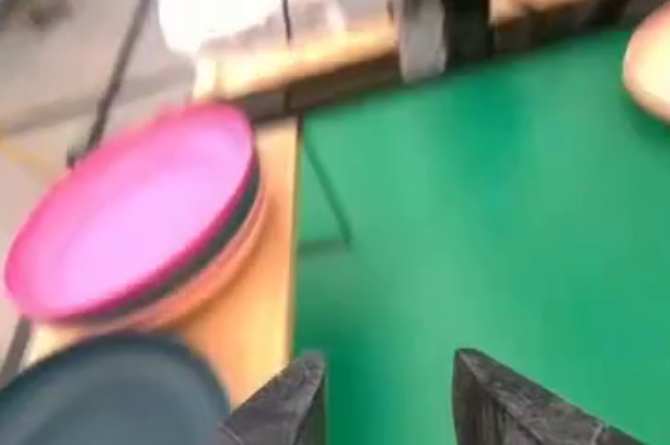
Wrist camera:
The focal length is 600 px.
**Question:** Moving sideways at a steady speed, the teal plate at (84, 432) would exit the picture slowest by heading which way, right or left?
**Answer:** right

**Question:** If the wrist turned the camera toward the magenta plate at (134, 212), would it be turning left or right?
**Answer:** left

